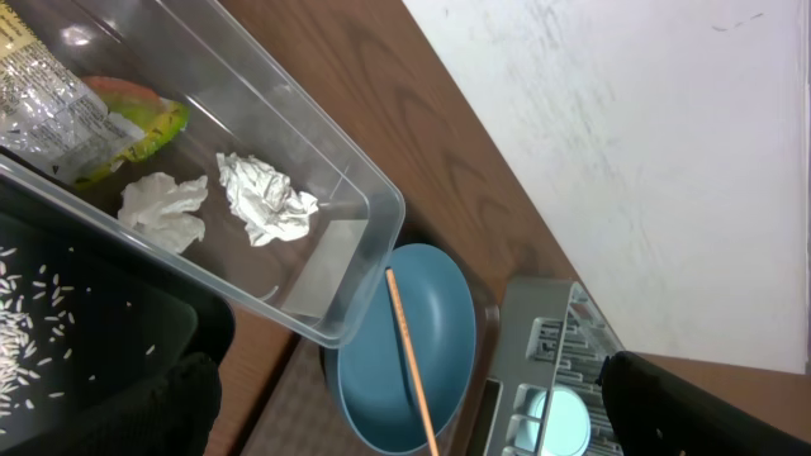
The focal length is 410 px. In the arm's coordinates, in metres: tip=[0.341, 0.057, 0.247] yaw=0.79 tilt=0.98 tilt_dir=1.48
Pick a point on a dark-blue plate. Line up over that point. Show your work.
Dark-blue plate: pixel (444, 318)
Spot straight below the gripper: (106, 304)
Offset right in the image ≈ 0.334 m
Offset up in the image ≈ -0.033 m
Image right, in the arm's axes = (cos(yaw), sin(yaw)) = (cos(0.79), sin(0.79)) = (0.704, 0.710)
Image up, in the arm's axes = (-sin(yaw), cos(yaw)) = (-0.710, 0.704)
Move = offset right · image right + offset up · image up = 0.334 · (0.704, 0.710) + (-0.033) · (-0.710, 0.704) = (0.259, 0.214) m
Goal = tip + move = (0.341, 0.057) + (0.259, 0.214) = (0.600, 0.271) m
Distance to move = √(0.259² + 0.214²) = 0.336 m
Lined up to begin with (within 0.02 m)? 0.336 ≥ 0.02, so no
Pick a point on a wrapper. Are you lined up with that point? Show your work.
Wrapper: pixel (133, 127)
Spot straight below the gripper: (106, 304)
Offset right in the image ≈ -0.002 m
Offset up in the image ≈ 0.110 m
Image right, in the arm's axes = (cos(yaw), sin(yaw)) = (cos(0.79), sin(0.79)) = (0.704, 0.710)
Image up, in the arm's axes = (-sin(yaw), cos(yaw)) = (-0.710, 0.704)
Move = offset right · image right + offset up · image up = -0.002 · (0.704, 0.710) + 0.110 · (-0.710, 0.704) = (-0.080, 0.076) m
Goal = tip + move = (0.341, 0.057) + (-0.080, 0.076) = (0.261, 0.133) m
Distance to move = √((-0.080)² + 0.076²) = 0.110 m
Lined up (within 0.02 m)? 0.110 ≥ 0.02, so no
